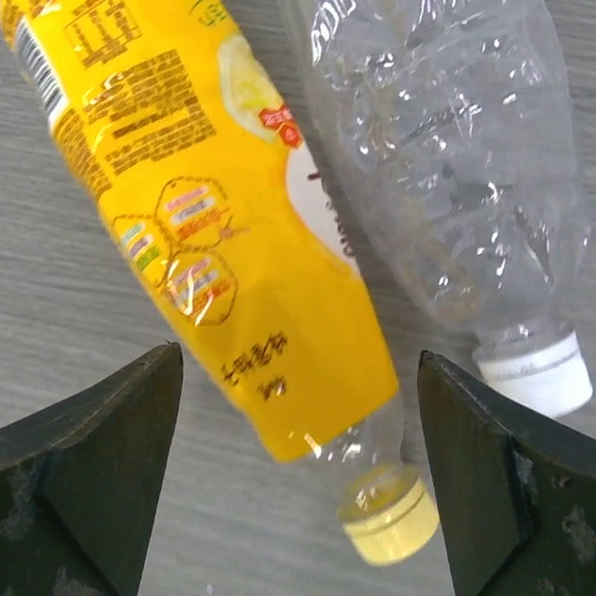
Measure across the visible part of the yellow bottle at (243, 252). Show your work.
Real size ≈ 6.4 cm
Opposite edges: (156, 306), (330, 201)
Size in the image = √((330 - 156)² + (306 - 201)²) = 203 px
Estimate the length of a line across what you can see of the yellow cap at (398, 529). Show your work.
Real size ≈ 1.6 cm
Opposite edges: (386, 509), (413, 553)
Size in the image = √((413 - 386)² + (553 - 509)²) = 52 px
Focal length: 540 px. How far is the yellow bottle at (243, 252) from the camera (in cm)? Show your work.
Distance from the camera = focal length × real size / size in the image = 540 × 6.4 / 203 = 17.0 cm
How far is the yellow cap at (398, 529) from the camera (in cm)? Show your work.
Distance from the camera = focal length × real size / size in the image = 540 × 1.6 / 52 = 16.6 cm
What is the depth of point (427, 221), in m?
0.168
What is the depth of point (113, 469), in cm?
9.9
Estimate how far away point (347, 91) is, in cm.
17.9
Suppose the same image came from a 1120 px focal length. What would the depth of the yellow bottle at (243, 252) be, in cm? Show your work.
Distance from the camera = focal length × real size / size in the image = 1120 × 6.4 / 203 = 35.3 cm
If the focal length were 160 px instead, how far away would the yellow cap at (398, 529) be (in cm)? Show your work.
Distance from the camera = focal length × real size / size in the image = 160 × 1.6 / 52 = 4.9 cm
